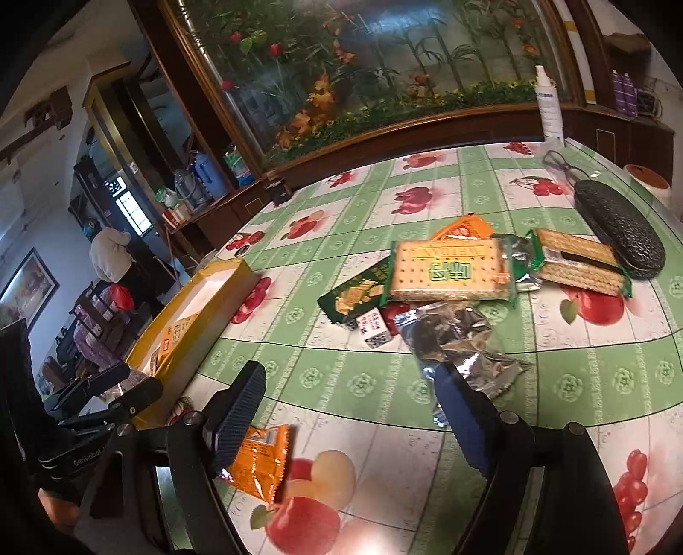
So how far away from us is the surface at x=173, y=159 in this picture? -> 169.9 cm
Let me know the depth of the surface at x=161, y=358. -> 27.9 cm
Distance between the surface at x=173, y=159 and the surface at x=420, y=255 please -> 246.4 cm
